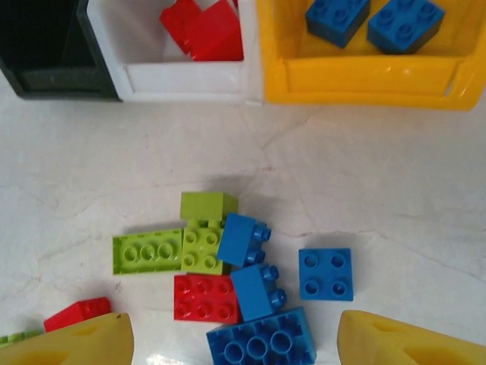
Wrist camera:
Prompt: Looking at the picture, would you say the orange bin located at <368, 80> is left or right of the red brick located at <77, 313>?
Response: right

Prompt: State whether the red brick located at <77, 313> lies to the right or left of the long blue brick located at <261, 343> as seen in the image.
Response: left

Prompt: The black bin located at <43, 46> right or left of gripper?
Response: left

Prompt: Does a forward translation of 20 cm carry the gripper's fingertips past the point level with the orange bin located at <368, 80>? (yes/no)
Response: yes

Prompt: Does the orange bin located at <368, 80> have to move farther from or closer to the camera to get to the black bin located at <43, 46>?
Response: farther

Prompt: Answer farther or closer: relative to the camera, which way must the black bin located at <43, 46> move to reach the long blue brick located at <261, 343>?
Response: closer

